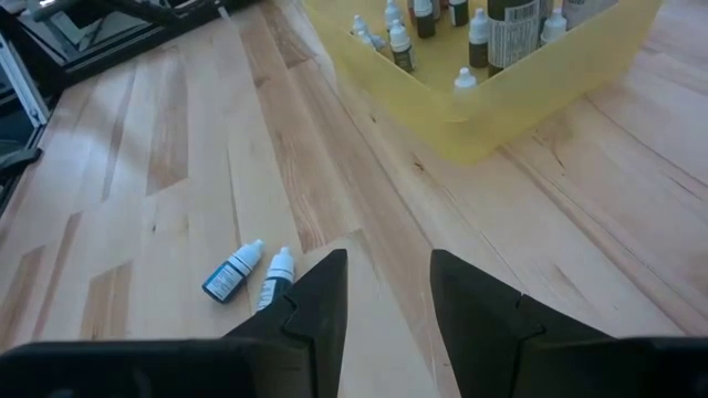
- How far off are the gripper fingertips from the small whitish food coloring bottle at column 402, row 49?
A: 41.8 cm
B: 26.9 cm
- B
- Starting from the current fingertip position, how should the arm move in the gripper frame to reach the white cap at column 556, row 22?
A: right: 13.5 cm / down: 8.6 cm / forward: 19.2 cm
B: left: 13.5 cm / down: 8.6 cm / forward: 19.2 cm
C: right: 13.5 cm / up: 8.6 cm / forward: 19.2 cm
D: left: 13.5 cm / up: 8.6 cm / forward: 19.2 cm
- C
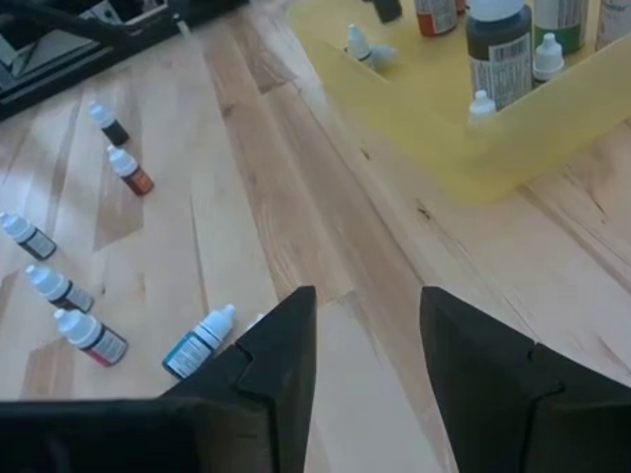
- How far off are the gripper fingertips from the white cap at column 495, row 3?
A: 20.4 cm
B: 31.1 cm
C: 13.4 cm
- A
- Starting from the current fingertip position, how should the arm move in the gripper frame to reach the yellow bin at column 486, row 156?
A: left: 7.0 cm / up: 0.8 cm / forward: 13.3 cm
B: right: 7.0 cm / up: 0.8 cm / forward: 13.3 cm
- B
